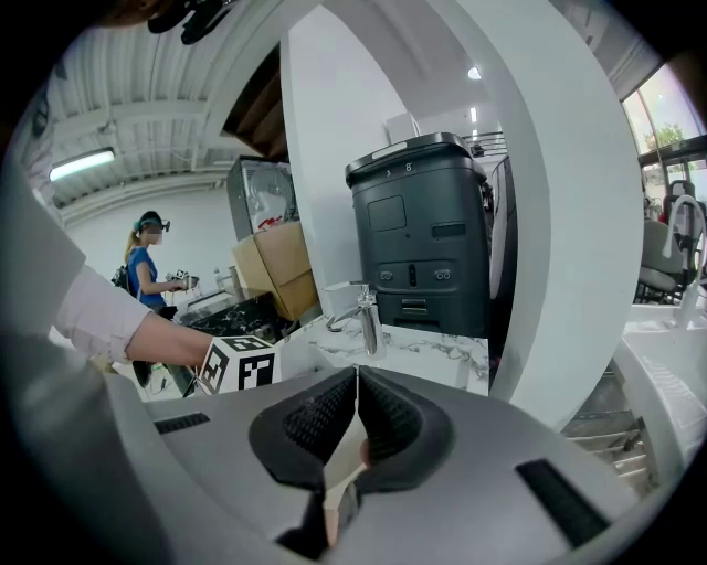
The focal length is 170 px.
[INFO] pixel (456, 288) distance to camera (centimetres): 57
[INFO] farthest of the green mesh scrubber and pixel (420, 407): no green mesh scrubber in view
